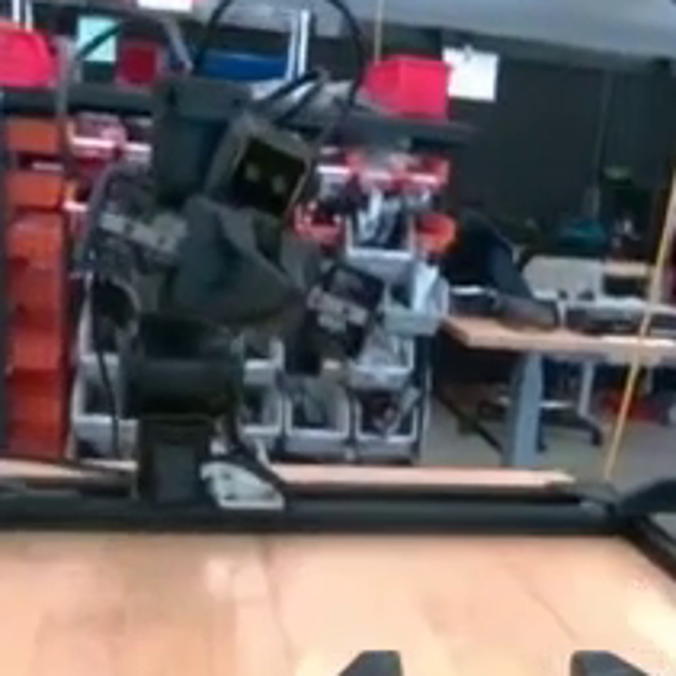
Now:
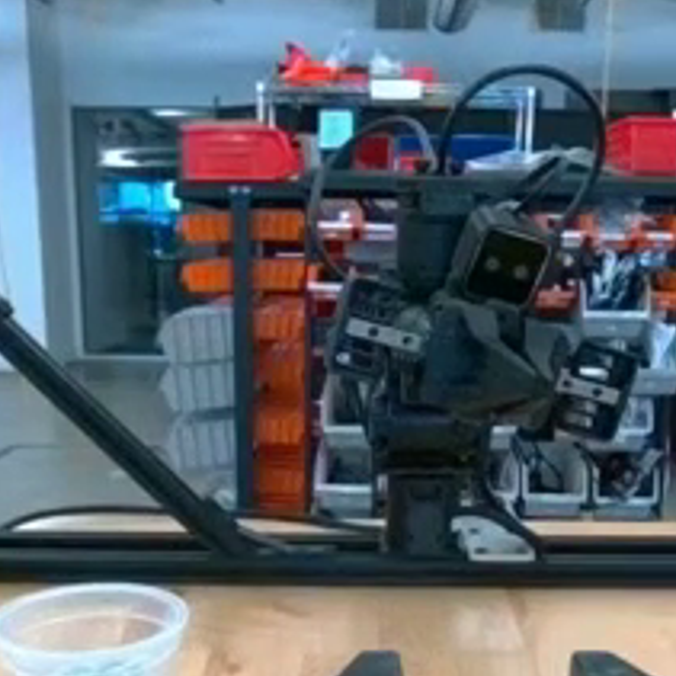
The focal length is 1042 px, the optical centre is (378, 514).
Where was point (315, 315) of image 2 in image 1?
[73, 236]
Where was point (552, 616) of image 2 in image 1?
[300, 564]
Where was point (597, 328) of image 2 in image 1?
[360, 263]
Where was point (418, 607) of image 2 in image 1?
[165, 555]
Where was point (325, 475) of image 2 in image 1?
[83, 405]
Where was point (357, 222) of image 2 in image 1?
[119, 141]
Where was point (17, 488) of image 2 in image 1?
out of view
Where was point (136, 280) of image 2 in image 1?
out of view
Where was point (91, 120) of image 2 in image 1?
out of view
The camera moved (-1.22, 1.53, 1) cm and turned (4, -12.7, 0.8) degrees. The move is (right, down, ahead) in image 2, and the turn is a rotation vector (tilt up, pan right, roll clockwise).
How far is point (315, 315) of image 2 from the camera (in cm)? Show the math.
Match in image 1: (73, 236)
Lens distortion: small
Corrected for the turn = (73, 236) rotated by (-4, 12.7, -0.8) degrees = (312, 324)
Disparity in y = 324 - 315 = 9 px, too small to triangulate
Estimated depth ≈ 249.7 cm
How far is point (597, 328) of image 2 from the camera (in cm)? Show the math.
Match in image 1: (360, 263)
Lens distortion: small
Corrected for the turn = (360, 263) rotated by (-4, 12.7, -0.8) degrees = (590, 333)
Disparity in x = 590 - 597 = -7 px, too small to triangulate
Estimated depth ≈ 214.3 cm
